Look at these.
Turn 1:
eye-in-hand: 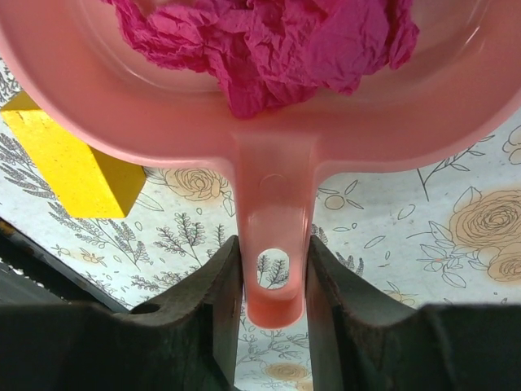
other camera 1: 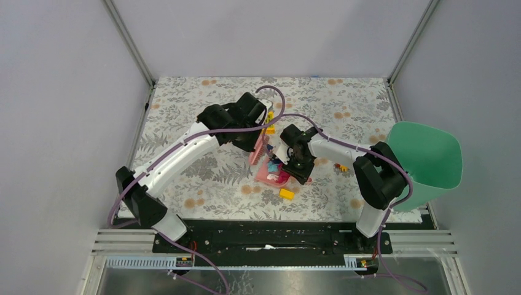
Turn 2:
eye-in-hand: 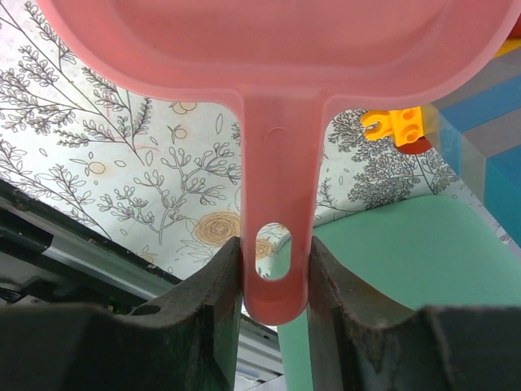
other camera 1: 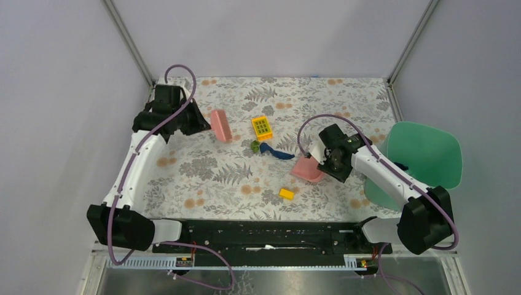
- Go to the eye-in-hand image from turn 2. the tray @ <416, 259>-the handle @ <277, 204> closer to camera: The handle
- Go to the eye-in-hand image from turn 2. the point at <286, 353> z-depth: 247 mm
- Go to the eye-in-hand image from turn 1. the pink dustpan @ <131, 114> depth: 114 mm
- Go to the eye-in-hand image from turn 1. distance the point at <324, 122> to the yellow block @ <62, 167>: 94 mm
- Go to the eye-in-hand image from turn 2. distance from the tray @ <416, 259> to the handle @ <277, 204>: 163 mm
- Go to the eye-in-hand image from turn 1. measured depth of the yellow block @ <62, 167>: 129 mm
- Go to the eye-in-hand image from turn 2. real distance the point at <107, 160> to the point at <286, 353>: 175 mm
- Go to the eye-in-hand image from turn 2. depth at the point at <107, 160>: 211 mm
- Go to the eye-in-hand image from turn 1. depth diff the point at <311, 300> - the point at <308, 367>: -180 mm
